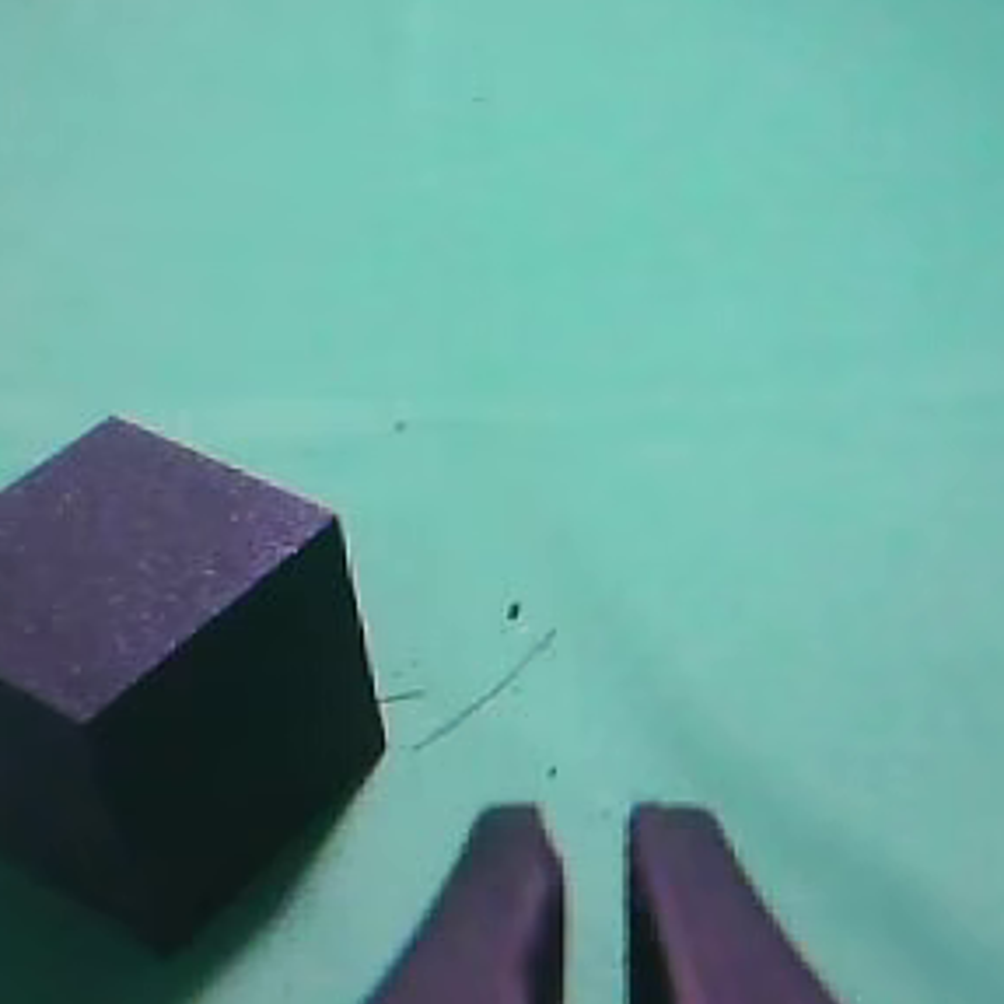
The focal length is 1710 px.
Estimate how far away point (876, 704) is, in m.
0.314
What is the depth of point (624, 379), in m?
0.403
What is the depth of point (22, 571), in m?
0.271
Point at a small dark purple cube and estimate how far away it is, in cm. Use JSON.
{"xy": [120, 652], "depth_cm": 25.5}
